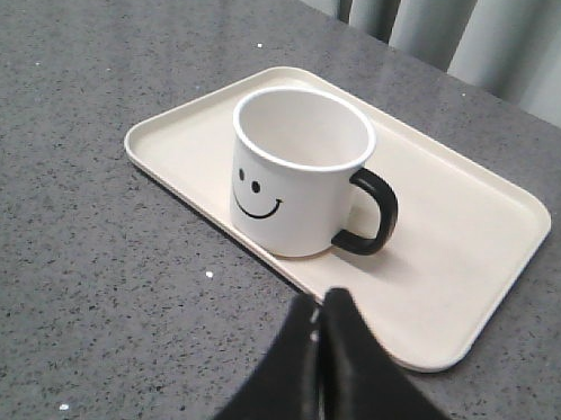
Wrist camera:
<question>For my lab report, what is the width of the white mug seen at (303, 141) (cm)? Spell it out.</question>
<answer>Nine centimetres</answer>
